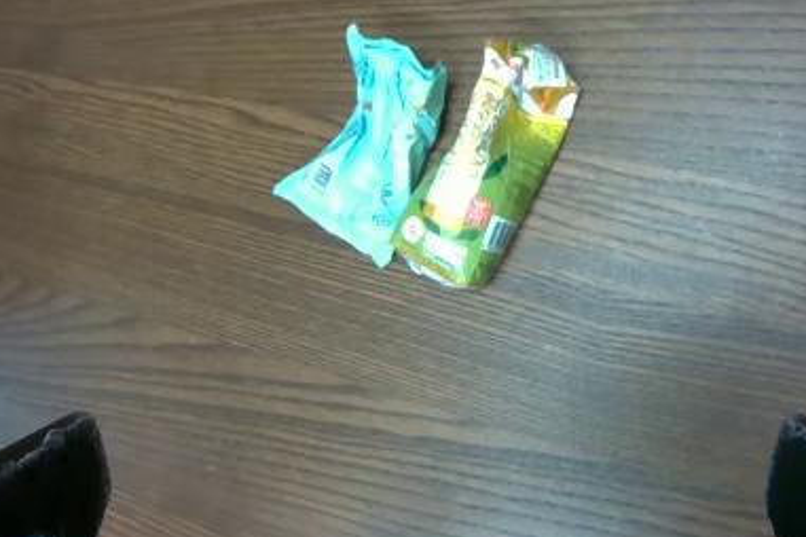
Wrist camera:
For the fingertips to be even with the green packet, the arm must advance 0.260 m.
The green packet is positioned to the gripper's right.
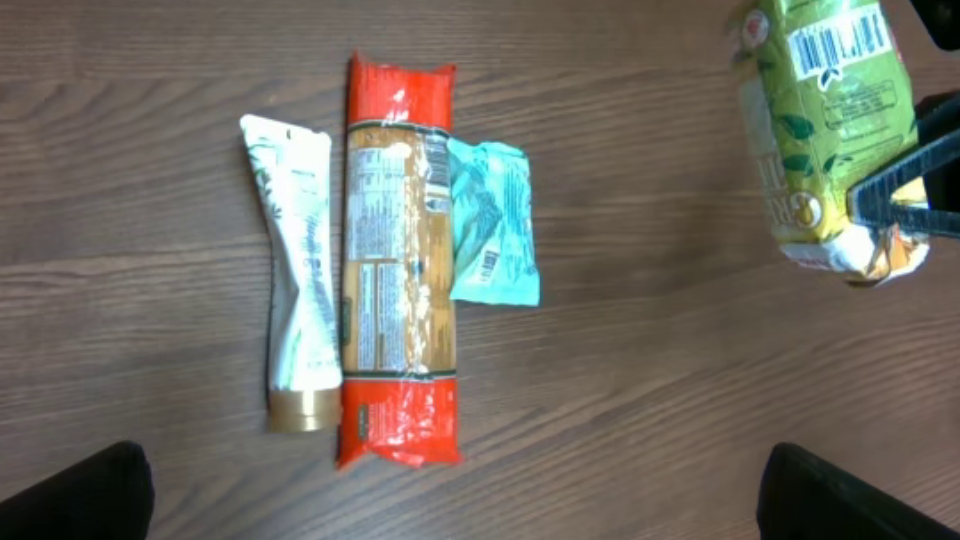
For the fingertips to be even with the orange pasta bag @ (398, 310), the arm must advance 0.281 m.
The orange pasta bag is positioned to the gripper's left.
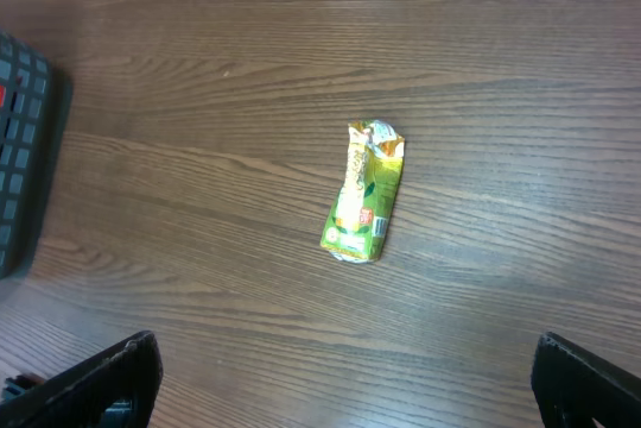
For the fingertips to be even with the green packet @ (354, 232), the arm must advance 0.257 m.
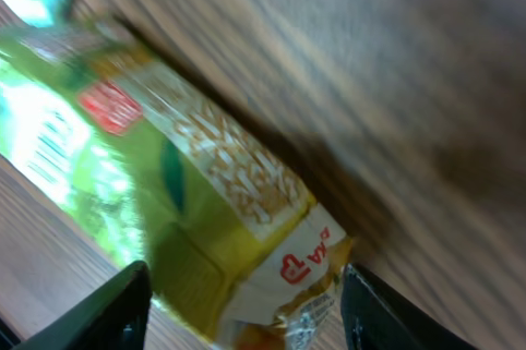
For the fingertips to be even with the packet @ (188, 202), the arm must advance 0.015 m.
